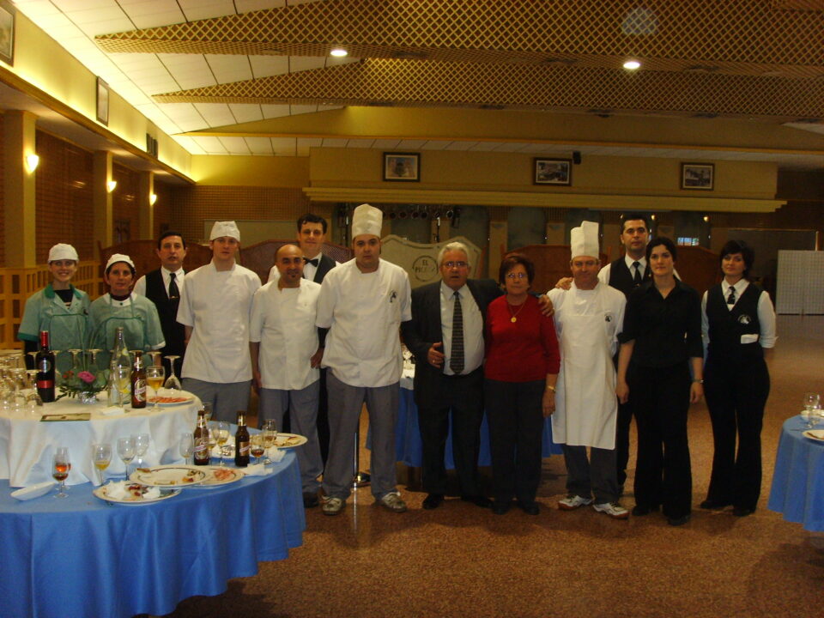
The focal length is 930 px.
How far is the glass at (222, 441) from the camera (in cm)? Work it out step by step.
Edges: (222, 422), (222, 465)
Physical span ≈ 16.9 cm
Span in the image = 465 - 422 = 43 px
Depth = focal length · physical span / span in the image = 930 · 16.9 / 43 = 365.5 cm
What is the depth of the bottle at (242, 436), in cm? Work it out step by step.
Edges: (242, 412), (241, 468)
Physical span ≈ 23.1 cm
Span in the image = √((242 - 241)² + (468 - 412)²) = 56 px
Depth = focal length · physical span / span in the image = 930 · 23.1 / 56 = 383.6 cm
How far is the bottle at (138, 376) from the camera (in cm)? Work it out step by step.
Edges: (137, 351), (139, 408)
Physical span ≈ 23.4 cm
Span in the image = √((139 - 137)² + (408 - 351)²) = 57 px
Depth = focal length · physical span / span in the image = 930 · 23.4 / 57 = 381.8 cm
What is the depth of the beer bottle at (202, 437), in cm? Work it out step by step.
Edges: (201, 409), (201, 465)
Physical span ≈ 22.1 cm
Span in the image = 465 - 409 = 56 px
Depth = focal length · physical span / span in the image = 930 · 22.1 / 56 = 367.0 cm
